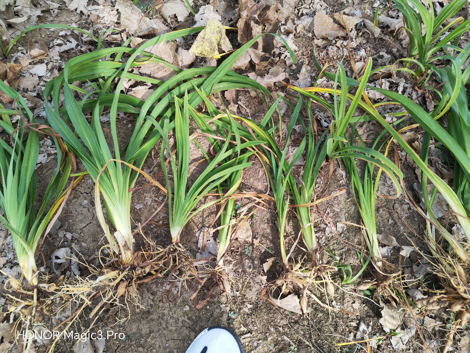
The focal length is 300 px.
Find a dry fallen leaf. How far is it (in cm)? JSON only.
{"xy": [211, 40], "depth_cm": 60.7}
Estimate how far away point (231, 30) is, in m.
0.673
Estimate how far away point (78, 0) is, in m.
0.705
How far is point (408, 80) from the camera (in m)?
0.633
